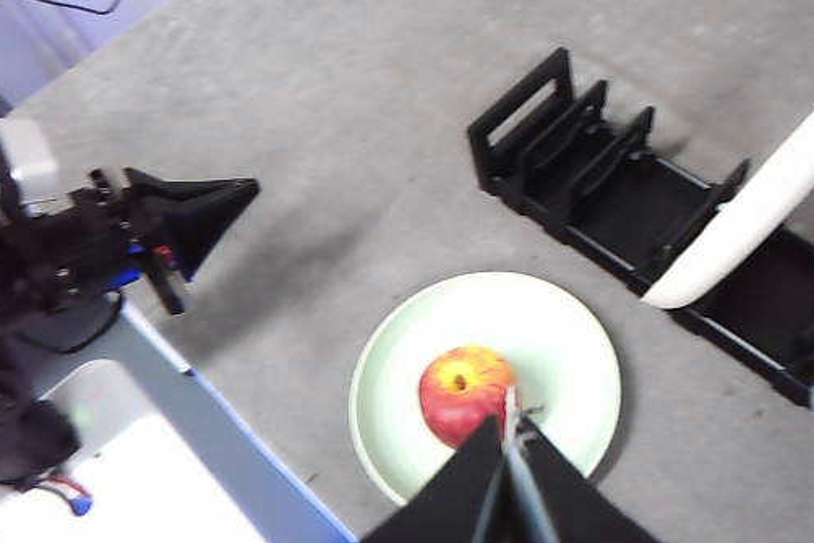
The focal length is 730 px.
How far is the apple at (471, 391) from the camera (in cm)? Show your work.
Physical span ≈ 6.8 cm
Edge pixels: (422, 409), (514, 377)
Apparent span = sqrt((514 - 422)^2 + (409 - 377)^2) = 97 px
Depth = focal length * physical span / apparent span = 730 * 6.8 / 97 = 51.2 cm
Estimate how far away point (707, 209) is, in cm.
56.7
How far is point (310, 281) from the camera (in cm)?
63.4
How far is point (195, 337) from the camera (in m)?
0.616
